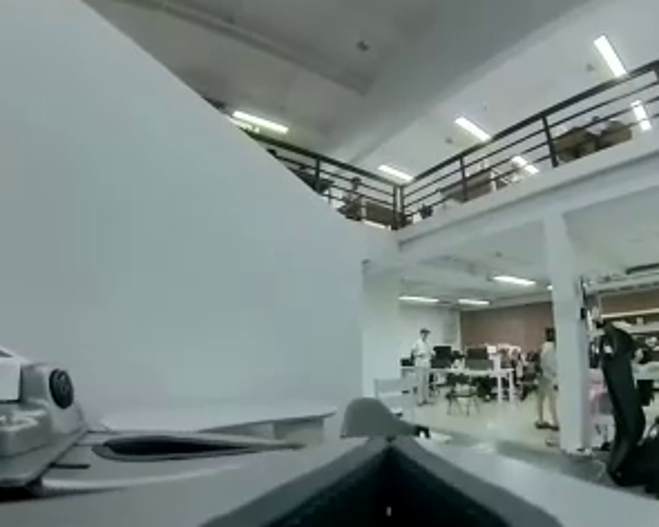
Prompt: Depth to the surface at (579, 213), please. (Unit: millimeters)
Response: about 2681 millimeters

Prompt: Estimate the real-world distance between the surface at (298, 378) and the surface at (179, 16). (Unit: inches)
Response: about 217.2 inches

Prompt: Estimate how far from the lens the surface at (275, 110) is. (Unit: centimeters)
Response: about 672.4 centimeters

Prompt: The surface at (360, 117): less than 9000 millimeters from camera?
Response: yep

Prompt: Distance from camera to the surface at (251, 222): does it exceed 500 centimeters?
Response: nope

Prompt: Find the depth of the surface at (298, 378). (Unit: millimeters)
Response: about 2082 millimeters

